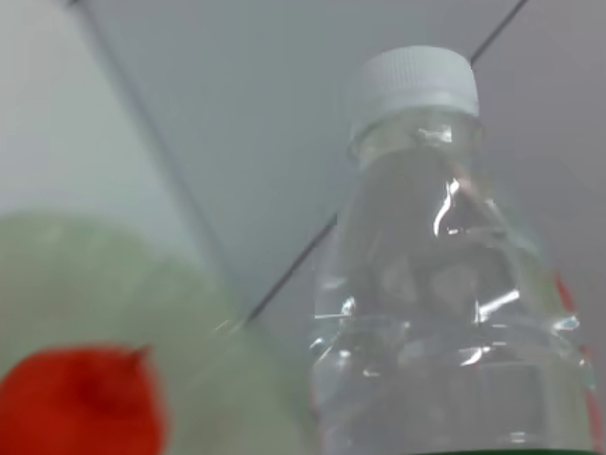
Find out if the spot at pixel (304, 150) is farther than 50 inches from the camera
nope
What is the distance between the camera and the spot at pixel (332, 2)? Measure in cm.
58.9
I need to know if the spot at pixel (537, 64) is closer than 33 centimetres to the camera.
nope
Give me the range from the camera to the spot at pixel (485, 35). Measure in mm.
504
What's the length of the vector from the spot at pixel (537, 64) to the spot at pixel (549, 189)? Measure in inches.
2.8
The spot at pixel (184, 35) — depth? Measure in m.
0.699
